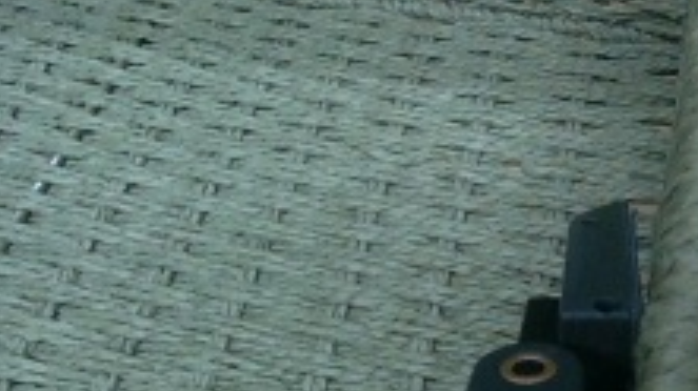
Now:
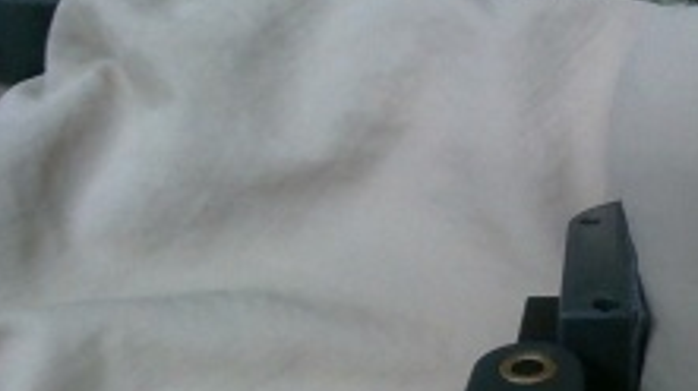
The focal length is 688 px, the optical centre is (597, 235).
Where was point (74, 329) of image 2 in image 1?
out of view
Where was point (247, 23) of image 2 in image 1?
out of view
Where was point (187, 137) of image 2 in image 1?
out of view
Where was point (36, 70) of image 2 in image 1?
out of view
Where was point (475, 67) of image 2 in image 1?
out of view
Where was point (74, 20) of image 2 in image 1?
out of view
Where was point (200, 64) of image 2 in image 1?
out of view
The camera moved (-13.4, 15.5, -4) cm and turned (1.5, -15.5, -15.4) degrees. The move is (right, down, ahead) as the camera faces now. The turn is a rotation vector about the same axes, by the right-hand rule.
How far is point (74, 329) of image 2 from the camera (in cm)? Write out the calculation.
Match in image 1: out of view, so can't triangulate
Depth by eye ≈ 13.9 cm
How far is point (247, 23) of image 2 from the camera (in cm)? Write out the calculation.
Match in image 1: out of view, so can't triangulate
Depth by eye ≈ 16.7 cm
